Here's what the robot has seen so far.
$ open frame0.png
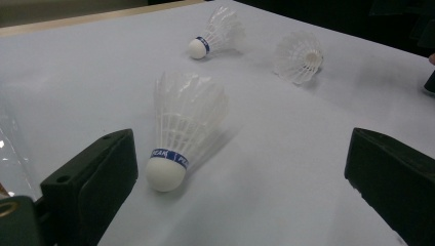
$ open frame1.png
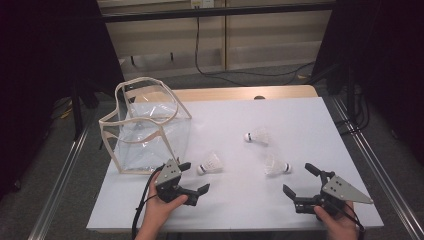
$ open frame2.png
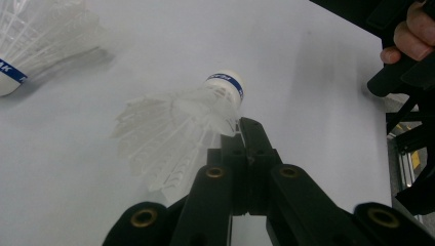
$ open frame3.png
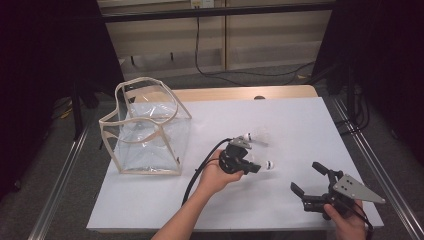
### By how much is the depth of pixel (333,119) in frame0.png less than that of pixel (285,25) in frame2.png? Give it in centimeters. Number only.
4.3

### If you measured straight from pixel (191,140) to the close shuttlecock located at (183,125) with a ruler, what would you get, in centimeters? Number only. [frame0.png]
1.2

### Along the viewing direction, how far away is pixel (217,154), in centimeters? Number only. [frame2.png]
8.9

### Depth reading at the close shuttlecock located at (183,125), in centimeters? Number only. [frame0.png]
15.4

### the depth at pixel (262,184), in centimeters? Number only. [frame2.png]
7.8

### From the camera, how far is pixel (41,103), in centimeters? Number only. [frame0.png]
20.5

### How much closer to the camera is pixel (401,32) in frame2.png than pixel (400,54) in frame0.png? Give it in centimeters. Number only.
21.1

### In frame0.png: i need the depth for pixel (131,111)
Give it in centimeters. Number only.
21.1

